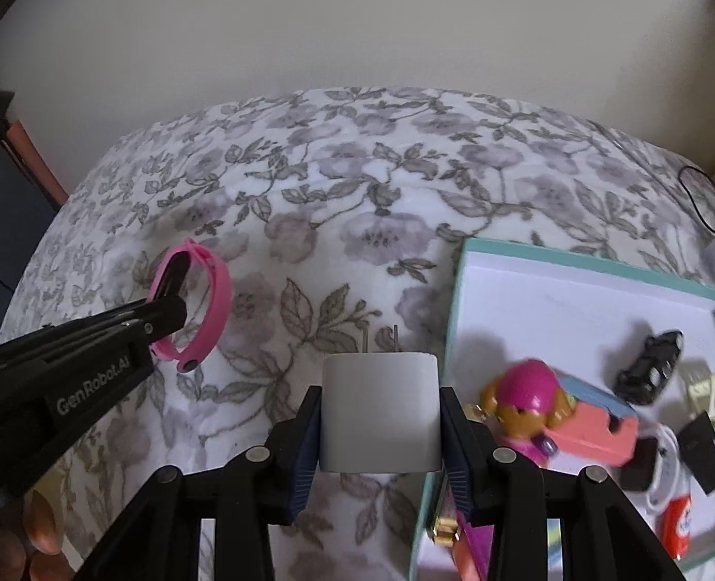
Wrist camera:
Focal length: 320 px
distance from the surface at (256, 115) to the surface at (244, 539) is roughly 52.0 centimeters
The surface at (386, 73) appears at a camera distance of 39.4 centimeters.
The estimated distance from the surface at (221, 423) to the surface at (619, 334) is 30.2 centimeters.
